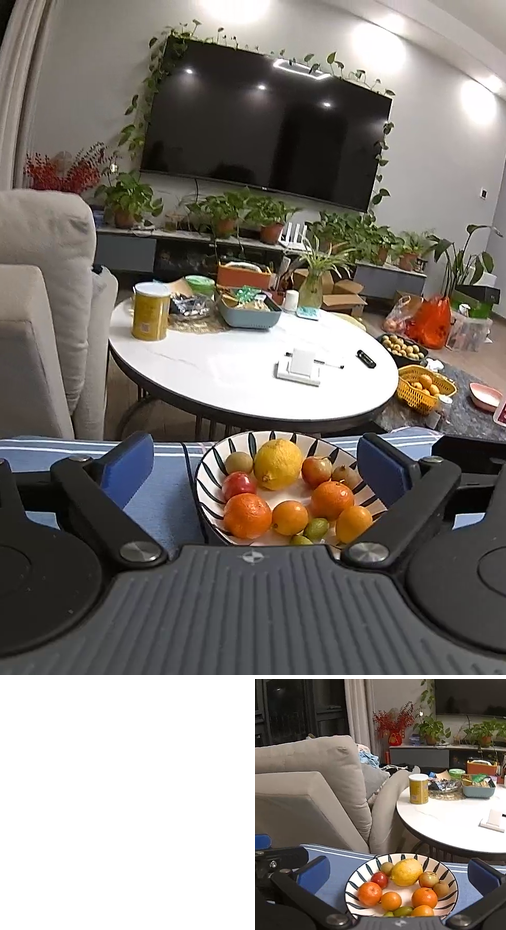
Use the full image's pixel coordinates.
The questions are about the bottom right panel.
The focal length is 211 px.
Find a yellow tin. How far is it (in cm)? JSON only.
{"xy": [418, 788], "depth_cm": 90.3}
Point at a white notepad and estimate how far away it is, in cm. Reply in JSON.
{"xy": [493, 822], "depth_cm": 70.7}
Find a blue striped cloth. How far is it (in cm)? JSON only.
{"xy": [334, 889], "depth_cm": 35.6}
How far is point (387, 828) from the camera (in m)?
0.849
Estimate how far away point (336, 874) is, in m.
0.394
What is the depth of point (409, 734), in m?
2.431
